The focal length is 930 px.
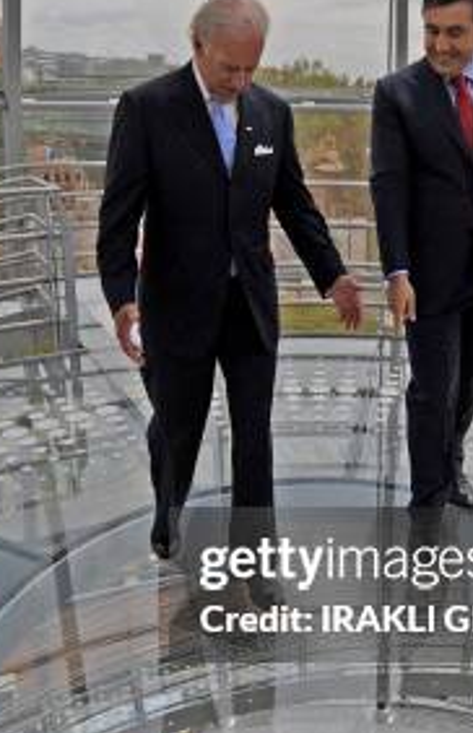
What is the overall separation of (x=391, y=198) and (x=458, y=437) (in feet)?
2.34

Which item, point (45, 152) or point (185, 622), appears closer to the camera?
point (185, 622)

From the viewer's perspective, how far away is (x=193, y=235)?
189 cm

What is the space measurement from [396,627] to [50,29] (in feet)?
14.4

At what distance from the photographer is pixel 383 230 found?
208 centimetres

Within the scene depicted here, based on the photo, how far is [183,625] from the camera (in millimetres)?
2034

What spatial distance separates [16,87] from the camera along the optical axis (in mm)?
5308

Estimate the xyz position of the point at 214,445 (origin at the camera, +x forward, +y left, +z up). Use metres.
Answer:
(2.80, 0.06, -0.23)

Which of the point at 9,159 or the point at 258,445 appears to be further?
the point at 9,159

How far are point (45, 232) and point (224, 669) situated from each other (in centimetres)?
226

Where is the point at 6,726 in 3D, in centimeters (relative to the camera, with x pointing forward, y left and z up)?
(181, 43, -67)

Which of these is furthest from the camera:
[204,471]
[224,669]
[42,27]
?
[42,27]

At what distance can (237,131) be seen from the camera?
1.89 meters

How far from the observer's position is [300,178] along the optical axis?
2043 millimetres

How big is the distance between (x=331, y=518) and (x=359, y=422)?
0.74m

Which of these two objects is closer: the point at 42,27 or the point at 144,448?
the point at 144,448

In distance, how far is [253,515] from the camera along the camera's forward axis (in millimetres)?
2222

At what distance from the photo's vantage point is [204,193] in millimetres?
1873

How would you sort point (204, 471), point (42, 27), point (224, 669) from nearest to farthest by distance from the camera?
point (224, 669), point (204, 471), point (42, 27)

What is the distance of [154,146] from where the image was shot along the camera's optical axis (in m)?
1.86

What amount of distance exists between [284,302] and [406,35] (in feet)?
7.21

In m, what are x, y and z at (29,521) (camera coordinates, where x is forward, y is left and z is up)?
(2.48, 0.53, -0.40)

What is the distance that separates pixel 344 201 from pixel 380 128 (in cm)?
335
